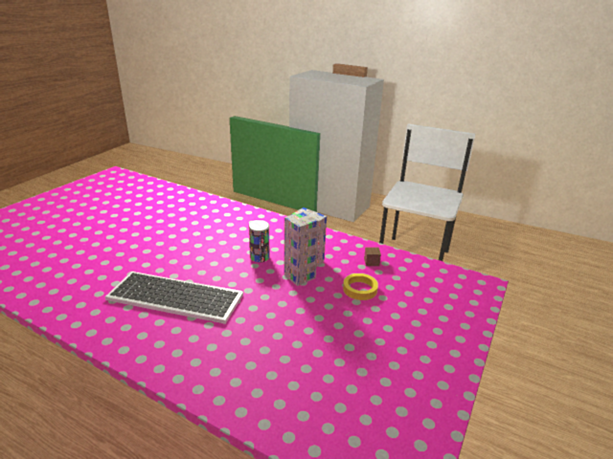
The distance of pixel (x=79, y=363) from the block near (x=372, y=256) is about 5.2 ft.
The distance of pixel (x=227, y=310) from the keyboard near (x=176, y=296) is about 0.5 ft.
The distance of the box near (x=300, y=248) from pixel (x=219, y=291) is about 0.9 ft.
The distance of pixel (x=231, y=234) from pixel (x=259, y=391) is about 2.3 ft.
The distance of pixel (x=320, y=359) from pixel (x=121, y=299) is about 1.9 ft.
Of pixel (x=259, y=391) and the keyboard near (x=176, y=296), the one with the larger depth is the keyboard near (x=176, y=296).
The block near (x=372, y=256) is at a depth of 4.7 ft.
